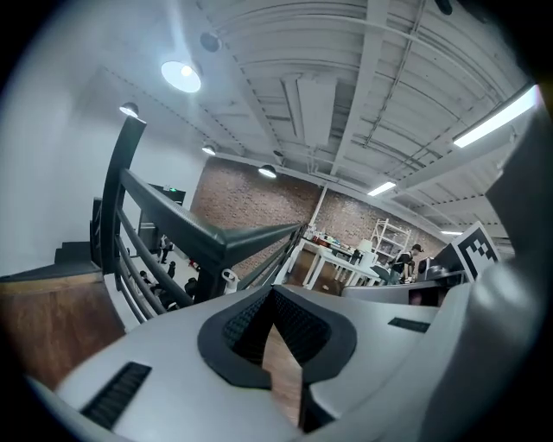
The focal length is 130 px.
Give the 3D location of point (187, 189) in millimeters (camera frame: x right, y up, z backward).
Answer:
(-3982, 1298, -5273)

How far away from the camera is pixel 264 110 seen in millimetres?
2441

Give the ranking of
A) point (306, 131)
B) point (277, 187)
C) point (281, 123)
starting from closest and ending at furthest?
1. point (306, 131)
2. point (281, 123)
3. point (277, 187)

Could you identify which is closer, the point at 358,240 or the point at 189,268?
the point at 358,240

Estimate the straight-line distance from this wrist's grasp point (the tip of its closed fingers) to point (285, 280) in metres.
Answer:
2.228

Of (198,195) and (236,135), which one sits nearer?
(236,135)

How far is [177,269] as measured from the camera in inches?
188.31

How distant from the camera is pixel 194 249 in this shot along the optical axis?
234 mm

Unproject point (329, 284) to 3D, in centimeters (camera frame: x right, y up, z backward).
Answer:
(116.8, -141.1, -246.1)

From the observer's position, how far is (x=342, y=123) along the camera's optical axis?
2022mm

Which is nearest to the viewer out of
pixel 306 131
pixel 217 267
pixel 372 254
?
pixel 217 267

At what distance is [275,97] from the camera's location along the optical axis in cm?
198.2

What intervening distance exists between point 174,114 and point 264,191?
14.761ft

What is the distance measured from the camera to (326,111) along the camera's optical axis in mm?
1574

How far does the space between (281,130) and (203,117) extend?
2359mm

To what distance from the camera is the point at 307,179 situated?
14.991ft

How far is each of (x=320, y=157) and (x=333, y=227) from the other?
2.349 m

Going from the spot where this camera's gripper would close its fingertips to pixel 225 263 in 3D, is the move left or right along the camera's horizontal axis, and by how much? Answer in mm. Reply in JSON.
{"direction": "left", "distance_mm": 99}

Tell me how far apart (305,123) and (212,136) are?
4622 mm

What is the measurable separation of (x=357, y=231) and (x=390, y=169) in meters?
2.282

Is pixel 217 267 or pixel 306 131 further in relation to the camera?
pixel 306 131

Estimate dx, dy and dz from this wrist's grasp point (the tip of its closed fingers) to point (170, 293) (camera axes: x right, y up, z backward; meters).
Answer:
(-0.302, -0.164, -0.172)

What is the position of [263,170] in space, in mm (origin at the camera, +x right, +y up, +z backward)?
(-313, 1341, -3563)

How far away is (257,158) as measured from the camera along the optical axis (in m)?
5.267

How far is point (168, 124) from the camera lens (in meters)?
3.237

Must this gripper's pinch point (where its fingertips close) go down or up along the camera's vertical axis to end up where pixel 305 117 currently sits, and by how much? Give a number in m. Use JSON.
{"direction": "up", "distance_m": 1.767}

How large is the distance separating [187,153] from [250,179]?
2897mm
